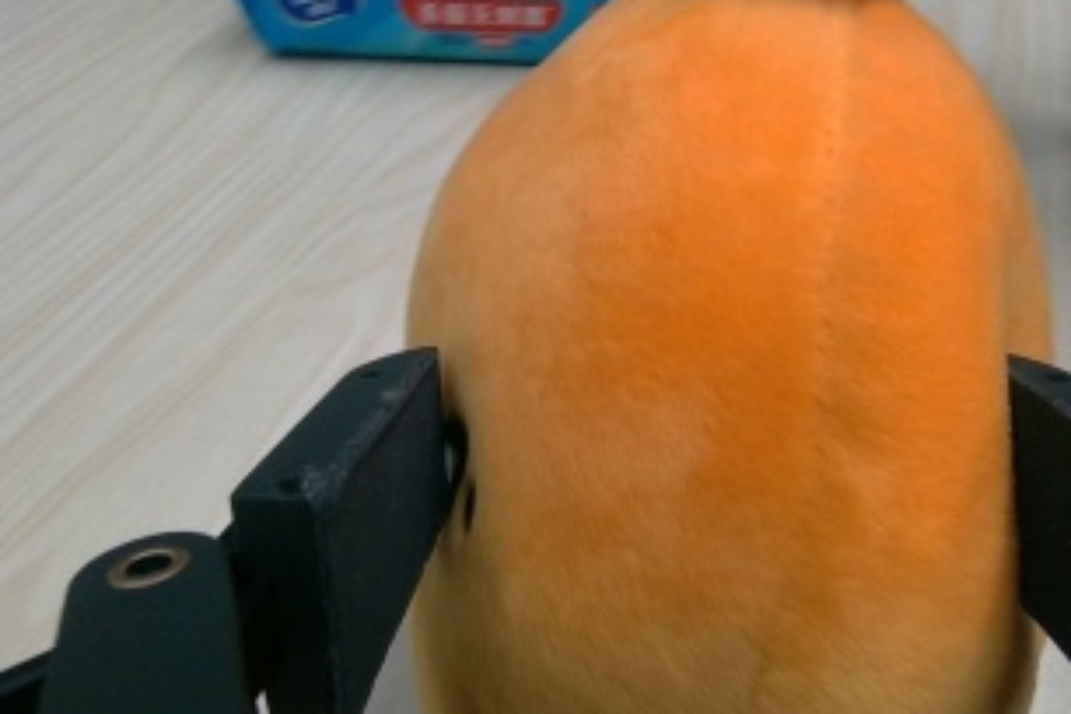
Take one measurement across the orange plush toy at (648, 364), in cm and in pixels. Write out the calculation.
Actual size ≈ 6.1 cm
Edges: (446, 364), (1002, 364)
Size in the image = 1002 - 446 = 556 px
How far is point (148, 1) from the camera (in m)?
0.334
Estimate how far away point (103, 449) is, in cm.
18.6
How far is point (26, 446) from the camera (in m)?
0.186
